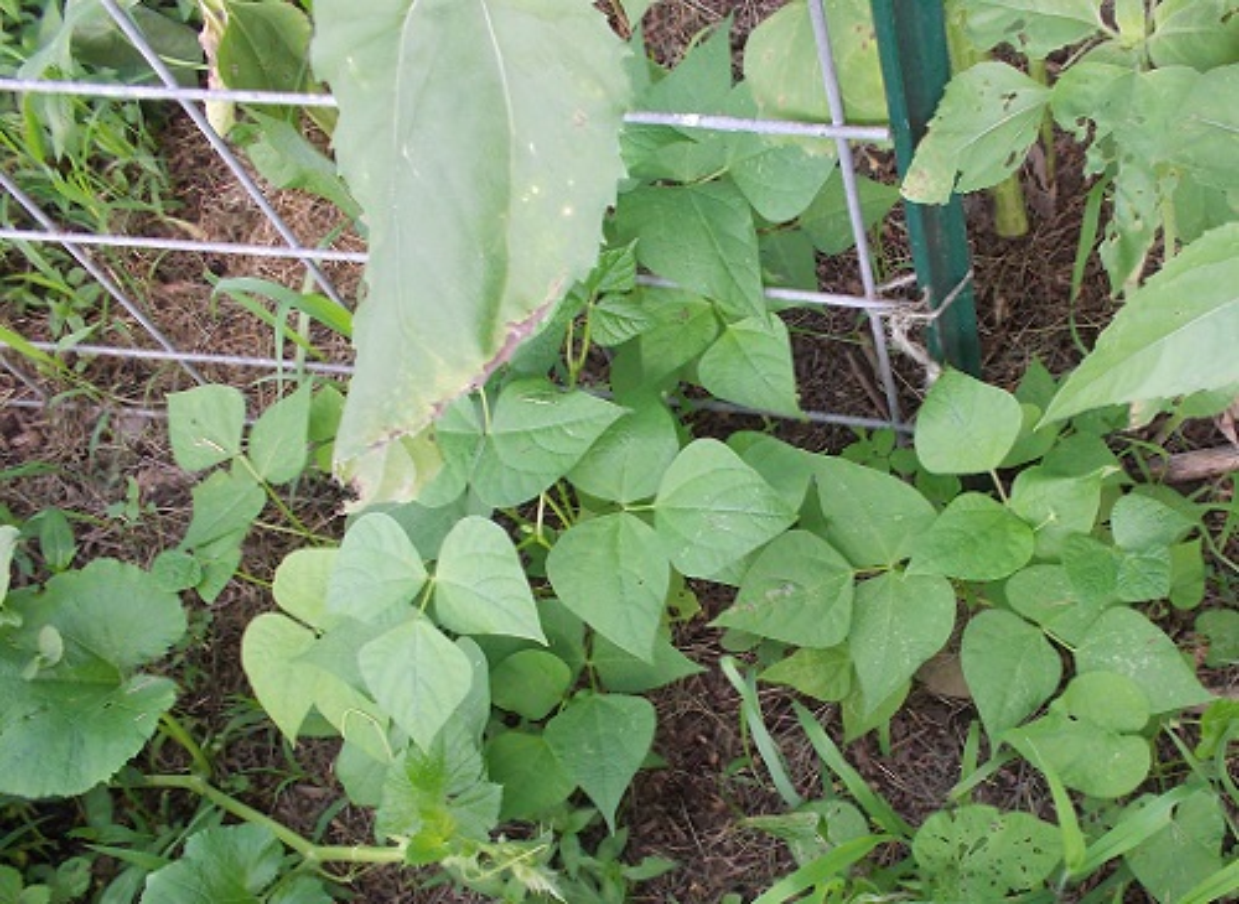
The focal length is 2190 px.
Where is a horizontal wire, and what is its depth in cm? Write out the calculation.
Position in the image: (809, 298)
Endpoints: (638, 281), (918, 305)
Size in pixels = sqrt((918 - 638)**2 + (305 - 281)**2) = 281 px
Actual size ~ 17.9 cm
Depth = focal length * actual size / size in pixels = 2190 * 17.9 / 281 = 139.5 cm
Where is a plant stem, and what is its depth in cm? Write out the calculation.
Position in the image: (276, 825)
Endpoints: (144, 776), (397, 863)
Size in pixels = sqrt((397 - 144)**2 + (863 - 776)**2) = 268 px
Actual size ~ 19.1 cm
Depth = focal length * actual size / size in pixels = 2190 * 19.1 / 268 = 156.1 cm
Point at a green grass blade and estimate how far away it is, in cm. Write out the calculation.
Position in the image: (761, 731)
Endpoints: (727, 657), (794, 806)
Size in pixels = sqrt((794 - 727)**2 + (806 - 657)**2) = 163 px
Actual size ~ 10.9 cm
Depth = focal length * actual size / size in pixels = 2190 * 10.9 / 163 = 146.4 cm
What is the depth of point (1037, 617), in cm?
140.4
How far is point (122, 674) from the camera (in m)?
1.536
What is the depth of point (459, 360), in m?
1.013
